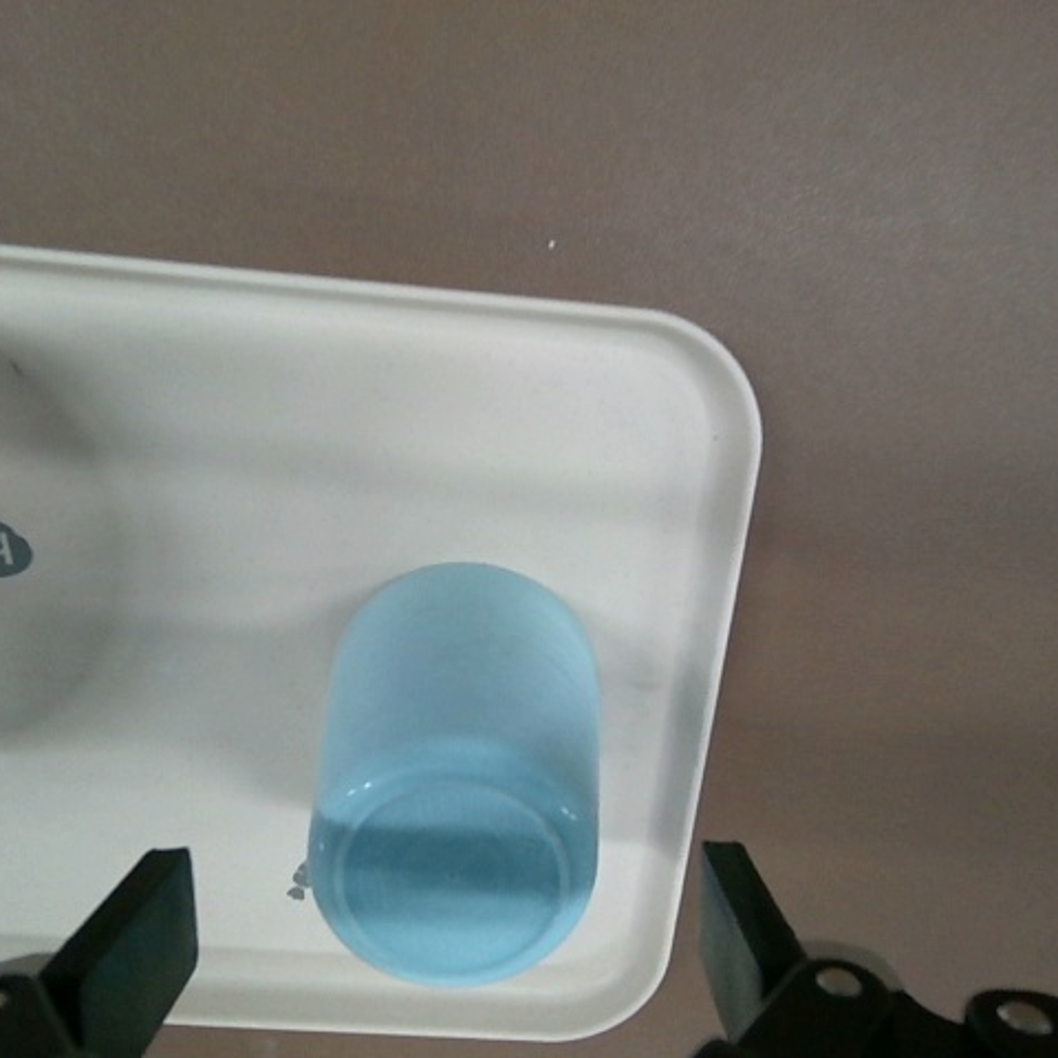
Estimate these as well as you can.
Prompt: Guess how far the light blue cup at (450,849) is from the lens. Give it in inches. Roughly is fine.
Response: 6 inches.

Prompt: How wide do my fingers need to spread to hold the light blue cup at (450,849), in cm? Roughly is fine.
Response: 5 centimeters.

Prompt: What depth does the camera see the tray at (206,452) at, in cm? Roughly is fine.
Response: 22 centimeters.

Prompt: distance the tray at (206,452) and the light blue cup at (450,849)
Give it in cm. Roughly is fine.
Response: 12 centimeters.

